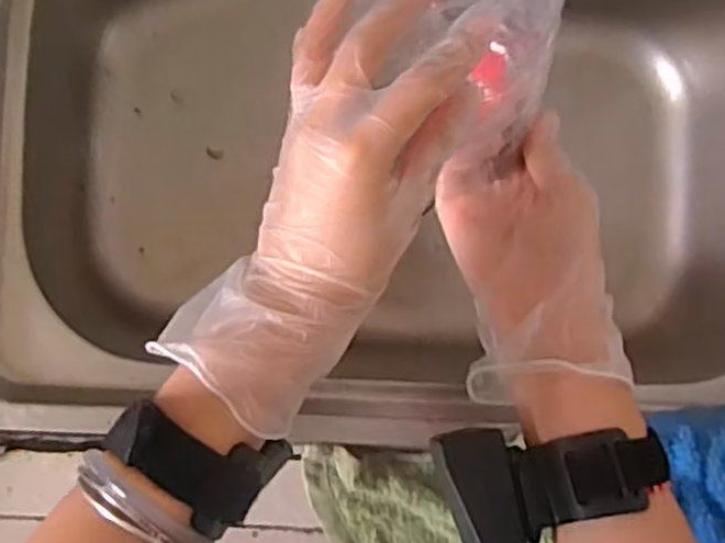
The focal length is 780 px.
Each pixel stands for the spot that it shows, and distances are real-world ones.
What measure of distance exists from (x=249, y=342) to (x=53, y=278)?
0.819ft

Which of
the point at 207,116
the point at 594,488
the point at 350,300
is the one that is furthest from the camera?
the point at 207,116

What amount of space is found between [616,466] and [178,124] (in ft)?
1.401

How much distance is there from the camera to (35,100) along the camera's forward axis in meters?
0.487

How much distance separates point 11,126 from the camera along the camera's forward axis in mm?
469

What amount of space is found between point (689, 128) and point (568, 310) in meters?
0.327

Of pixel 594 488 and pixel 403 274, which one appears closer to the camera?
pixel 594 488

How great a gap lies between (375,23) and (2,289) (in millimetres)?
306

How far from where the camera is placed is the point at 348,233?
30.0cm

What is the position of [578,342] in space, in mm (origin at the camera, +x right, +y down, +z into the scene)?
(98, 32, 385)

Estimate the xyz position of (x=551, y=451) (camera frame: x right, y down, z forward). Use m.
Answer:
(0.084, 0.081, 0.379)

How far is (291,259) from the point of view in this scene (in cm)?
30.9

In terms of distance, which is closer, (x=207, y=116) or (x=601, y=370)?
(x=601, y=370)

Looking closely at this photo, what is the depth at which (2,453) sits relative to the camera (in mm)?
459

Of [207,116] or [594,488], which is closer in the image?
[594,488]

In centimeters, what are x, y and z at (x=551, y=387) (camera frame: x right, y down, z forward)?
(8.6, 5.3, 38.6)

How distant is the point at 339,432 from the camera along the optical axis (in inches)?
18.75

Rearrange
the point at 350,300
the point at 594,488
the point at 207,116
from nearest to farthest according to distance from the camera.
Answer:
the point at 350,300
the point at 594,488
the point at 207,116

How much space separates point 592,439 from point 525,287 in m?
0.074

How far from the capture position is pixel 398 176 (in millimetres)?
305

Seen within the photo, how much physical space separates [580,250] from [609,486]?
0.107 meters

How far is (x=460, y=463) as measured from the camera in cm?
38.5

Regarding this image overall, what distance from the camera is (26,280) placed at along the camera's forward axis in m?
0.477
